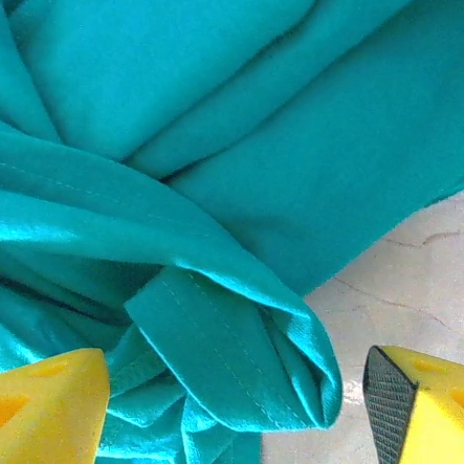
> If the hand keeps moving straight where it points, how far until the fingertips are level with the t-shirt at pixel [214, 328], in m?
0.011 m
